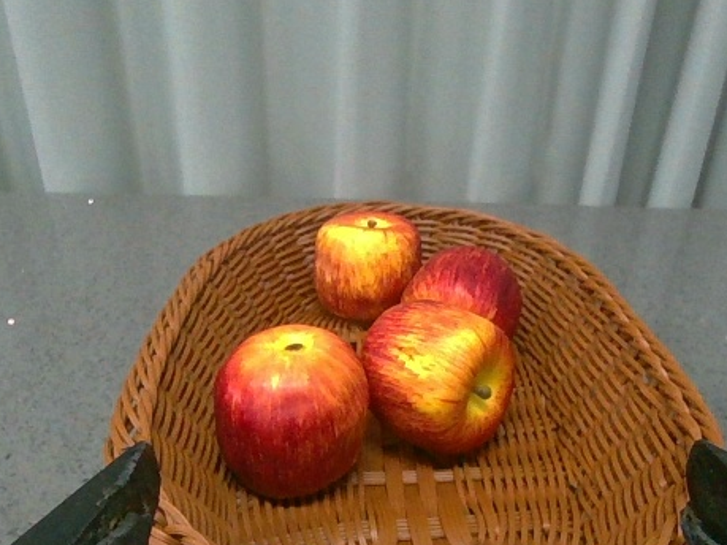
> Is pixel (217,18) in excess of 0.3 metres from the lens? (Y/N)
Y
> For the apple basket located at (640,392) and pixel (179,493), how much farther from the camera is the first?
0.047 metres
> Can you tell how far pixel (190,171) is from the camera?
0.668 metres
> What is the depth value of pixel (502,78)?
0.627 metres
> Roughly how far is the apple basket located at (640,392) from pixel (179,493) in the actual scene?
0.195 metres
